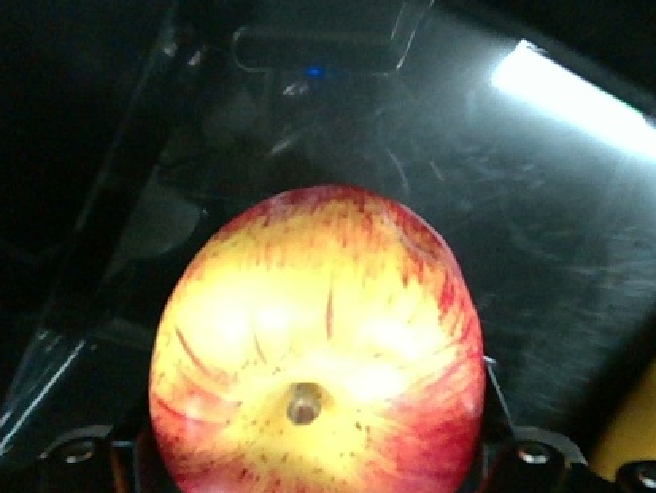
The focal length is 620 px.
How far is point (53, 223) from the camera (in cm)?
18.7
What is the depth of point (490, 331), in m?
0.218
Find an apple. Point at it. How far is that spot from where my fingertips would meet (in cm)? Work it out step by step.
Where the fingertips would meet: pixel (325, 411), depth ≈ 16.4 cm
Apple: pixel (318, 371), depth ≈ 10.9 cm
Forward = object depth - fingertip depth = 10.9 - 16.4 = -5.5 cm
Right of the fingertips ≈ 0.2 cm
Down from the fingertips ≈ -2.8 cm
Distance = sqrt(forward^2 + right^2 + down^2) = sqrt((-5.5)^2 + 0.2^2 + (-2.8)^2) = 6.2 cm
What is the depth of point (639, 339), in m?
0.221
